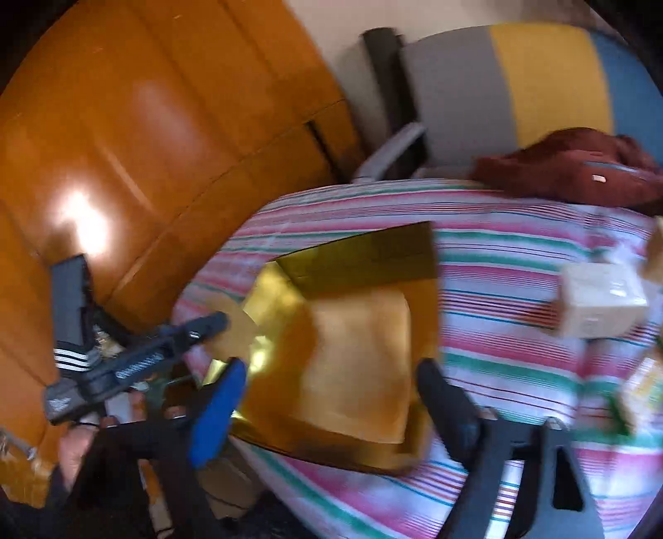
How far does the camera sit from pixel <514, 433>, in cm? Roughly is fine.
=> 6 centimeters.
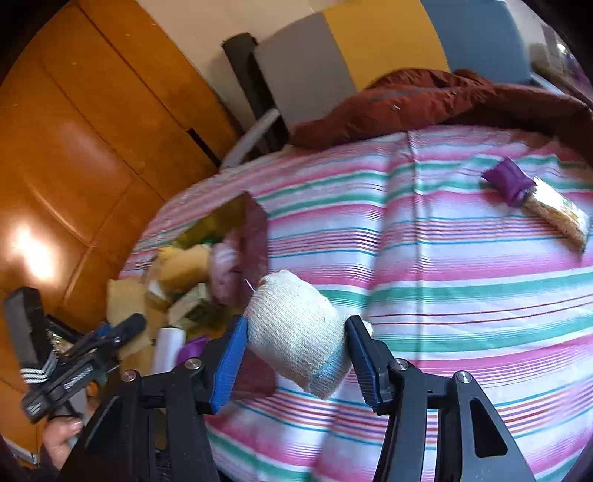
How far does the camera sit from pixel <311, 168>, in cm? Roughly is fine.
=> 37 centimeters.
